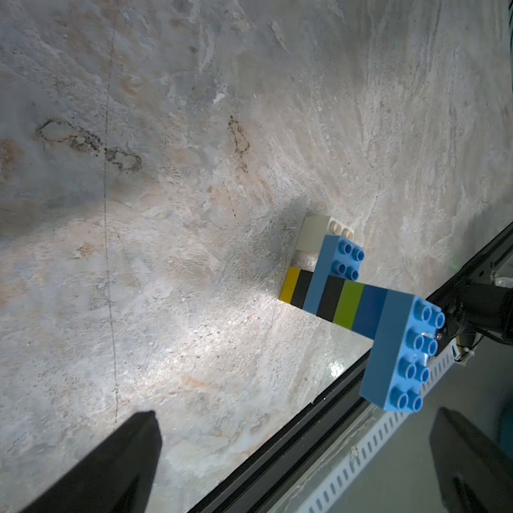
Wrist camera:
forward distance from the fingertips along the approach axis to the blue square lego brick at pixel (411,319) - 7.0 cm.
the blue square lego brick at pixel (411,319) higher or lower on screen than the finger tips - Higher.
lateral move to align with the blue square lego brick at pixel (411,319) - Right by 6.7 cm.
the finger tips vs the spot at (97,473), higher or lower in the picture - Higher.
